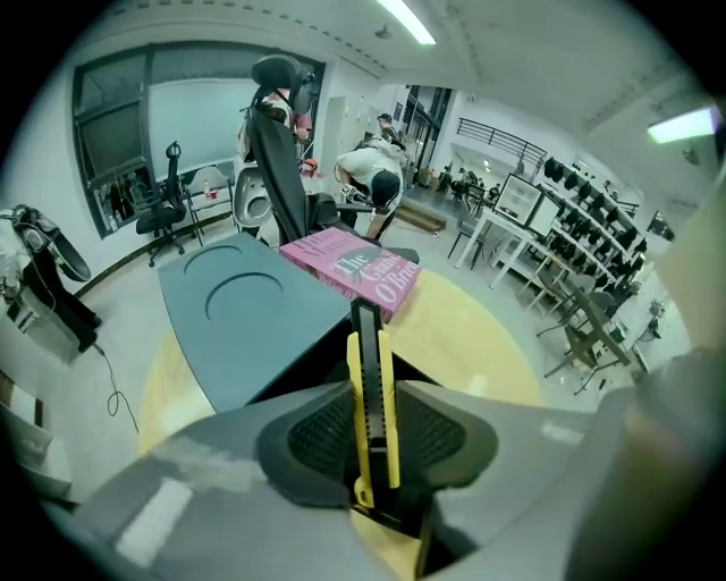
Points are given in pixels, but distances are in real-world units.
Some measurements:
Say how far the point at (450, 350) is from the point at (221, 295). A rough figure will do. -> Approximately 30 centimetres
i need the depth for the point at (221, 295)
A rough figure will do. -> Approximately 14 centimetres
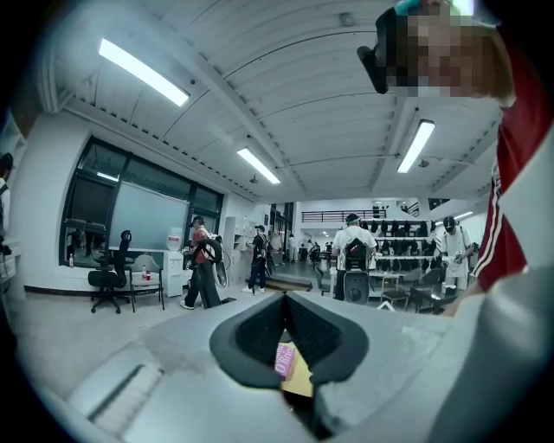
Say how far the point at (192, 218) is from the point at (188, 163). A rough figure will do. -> Approximately 131 centimetres
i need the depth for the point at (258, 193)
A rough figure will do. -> Approximately 430 centimetres
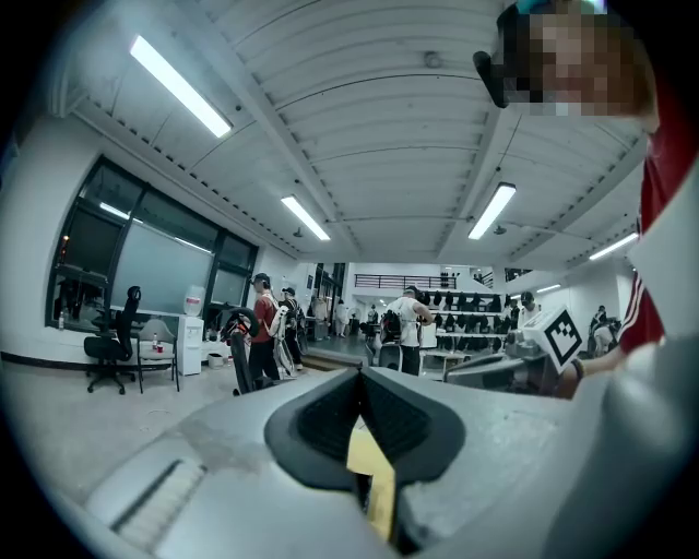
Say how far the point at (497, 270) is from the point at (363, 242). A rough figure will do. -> Approximately 319 centimetres
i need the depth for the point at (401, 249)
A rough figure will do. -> Approximately 374 centimetres
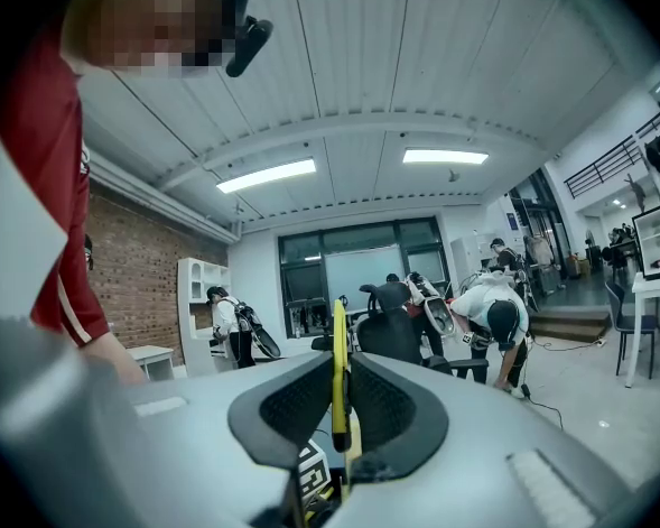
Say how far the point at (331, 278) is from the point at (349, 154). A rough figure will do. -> Approximately 224 centimetres
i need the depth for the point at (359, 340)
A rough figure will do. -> Approximately 61 centimetres
